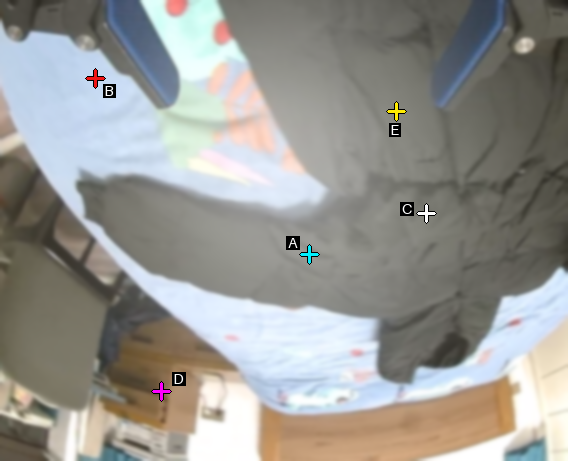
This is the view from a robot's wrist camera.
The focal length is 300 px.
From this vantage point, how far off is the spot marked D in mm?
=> 1401 mm
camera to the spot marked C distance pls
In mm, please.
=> 267 mm
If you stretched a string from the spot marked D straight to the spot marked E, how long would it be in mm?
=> 1754 mm
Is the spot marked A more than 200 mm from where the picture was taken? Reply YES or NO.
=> YES
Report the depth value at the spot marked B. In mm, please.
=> 228 mm
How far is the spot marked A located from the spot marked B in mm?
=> 313 mm
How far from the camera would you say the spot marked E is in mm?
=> 205 mm
